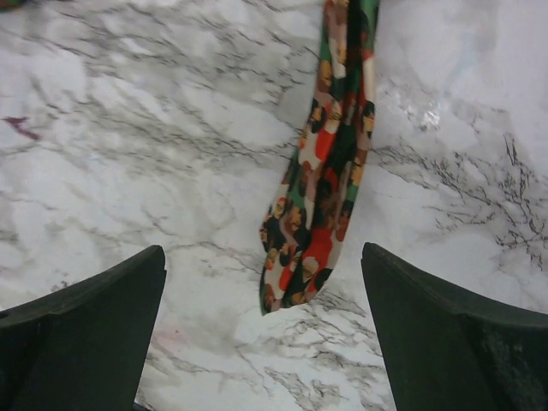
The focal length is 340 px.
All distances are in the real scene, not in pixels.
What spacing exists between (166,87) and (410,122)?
0.508 feet

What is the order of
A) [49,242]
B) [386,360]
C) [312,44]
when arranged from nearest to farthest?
[386,360] → [312,44] → [49,242]

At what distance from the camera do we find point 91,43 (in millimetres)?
211

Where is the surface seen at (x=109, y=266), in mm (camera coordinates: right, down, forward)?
(-135, 48, 270)

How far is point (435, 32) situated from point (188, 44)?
5.65 inches

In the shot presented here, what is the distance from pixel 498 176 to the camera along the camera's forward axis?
208mm

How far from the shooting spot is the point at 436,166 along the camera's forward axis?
211 mm

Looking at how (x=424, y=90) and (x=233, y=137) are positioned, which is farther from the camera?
(x=233, y=137)

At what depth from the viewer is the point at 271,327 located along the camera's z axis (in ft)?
0.89

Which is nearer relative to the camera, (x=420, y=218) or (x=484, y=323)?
(x=484, y=323)

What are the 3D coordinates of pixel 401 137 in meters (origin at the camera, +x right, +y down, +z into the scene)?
(0.077, -0.043, 0.207)

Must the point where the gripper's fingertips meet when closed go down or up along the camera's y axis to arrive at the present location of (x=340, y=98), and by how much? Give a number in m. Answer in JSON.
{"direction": "up", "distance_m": 0.075}

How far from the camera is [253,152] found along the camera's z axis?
0.22 metres

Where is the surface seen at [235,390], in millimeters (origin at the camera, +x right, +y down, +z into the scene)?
(-37, 164, 300)

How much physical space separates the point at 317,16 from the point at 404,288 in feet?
0.53

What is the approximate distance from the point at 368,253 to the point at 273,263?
3.47 inches

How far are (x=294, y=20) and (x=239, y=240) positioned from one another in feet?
0.48

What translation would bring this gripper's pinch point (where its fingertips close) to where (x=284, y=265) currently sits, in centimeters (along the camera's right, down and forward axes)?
(1.1, 1.5, 5.2)

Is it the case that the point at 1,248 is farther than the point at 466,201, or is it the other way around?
the point at 1,248

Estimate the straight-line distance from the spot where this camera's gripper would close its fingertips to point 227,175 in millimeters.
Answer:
95

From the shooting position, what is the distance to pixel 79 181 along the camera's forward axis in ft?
0.81

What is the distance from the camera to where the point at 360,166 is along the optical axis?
0.16 meters

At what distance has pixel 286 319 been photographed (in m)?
0.27

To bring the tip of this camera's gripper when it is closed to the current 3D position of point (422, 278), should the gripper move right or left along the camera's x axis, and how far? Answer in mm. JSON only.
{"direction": "right", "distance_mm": 50}

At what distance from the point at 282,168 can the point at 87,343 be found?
16.0cm

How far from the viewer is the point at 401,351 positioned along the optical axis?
10.2 cm

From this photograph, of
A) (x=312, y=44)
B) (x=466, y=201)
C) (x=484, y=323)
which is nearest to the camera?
(x=484, y=323)
